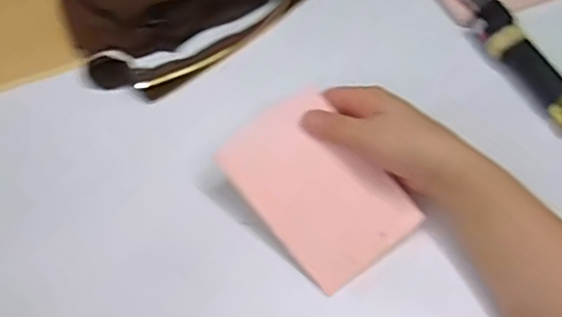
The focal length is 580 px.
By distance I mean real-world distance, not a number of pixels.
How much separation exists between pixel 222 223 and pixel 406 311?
0.567 ft

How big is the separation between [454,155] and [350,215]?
0.10 m

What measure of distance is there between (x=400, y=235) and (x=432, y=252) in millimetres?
31

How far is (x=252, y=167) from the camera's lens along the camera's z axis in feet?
1.55

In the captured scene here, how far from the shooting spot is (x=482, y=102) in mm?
582

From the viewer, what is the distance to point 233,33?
60.1 centimetres

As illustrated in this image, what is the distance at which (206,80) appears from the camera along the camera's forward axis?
0.57m

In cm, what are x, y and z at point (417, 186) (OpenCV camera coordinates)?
(10.9, 2.2, 45.5)

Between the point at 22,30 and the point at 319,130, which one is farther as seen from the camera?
the point at 22,30

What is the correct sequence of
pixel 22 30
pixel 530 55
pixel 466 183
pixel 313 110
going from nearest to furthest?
pixel 466 183 < pixel 313 110 < pixel 530 55 < pixel 22 30

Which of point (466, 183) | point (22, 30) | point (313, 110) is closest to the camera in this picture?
point (466, 183)

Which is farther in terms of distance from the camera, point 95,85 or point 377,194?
point 95,85

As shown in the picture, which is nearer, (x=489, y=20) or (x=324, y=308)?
(x=324, y=308)

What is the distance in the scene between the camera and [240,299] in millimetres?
484

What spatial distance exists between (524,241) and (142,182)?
316 mm

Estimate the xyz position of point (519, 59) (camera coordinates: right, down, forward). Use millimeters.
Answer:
(232, -96, 556)

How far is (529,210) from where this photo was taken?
1.381 ft

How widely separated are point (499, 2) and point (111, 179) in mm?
418

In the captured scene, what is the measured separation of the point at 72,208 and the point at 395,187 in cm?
26.8

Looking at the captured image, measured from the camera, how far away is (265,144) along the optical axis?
1.574 ft

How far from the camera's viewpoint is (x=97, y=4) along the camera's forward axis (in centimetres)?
60.3

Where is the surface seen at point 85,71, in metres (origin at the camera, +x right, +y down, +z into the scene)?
(-0.185, -0.082, 0.566)

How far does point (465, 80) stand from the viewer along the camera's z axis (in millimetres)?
591
